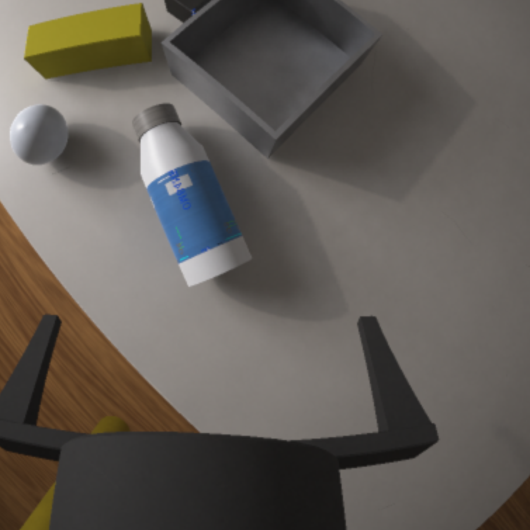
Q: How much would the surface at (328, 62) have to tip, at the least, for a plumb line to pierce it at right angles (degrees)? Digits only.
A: 0
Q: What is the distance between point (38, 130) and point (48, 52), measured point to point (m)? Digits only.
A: 0.06
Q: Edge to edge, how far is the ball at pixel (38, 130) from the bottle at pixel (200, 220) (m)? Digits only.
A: 0.05
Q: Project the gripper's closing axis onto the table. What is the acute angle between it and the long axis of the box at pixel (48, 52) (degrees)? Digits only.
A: 4
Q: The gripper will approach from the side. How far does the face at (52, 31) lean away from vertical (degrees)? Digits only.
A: 90
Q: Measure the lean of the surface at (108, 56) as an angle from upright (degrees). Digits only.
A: 0
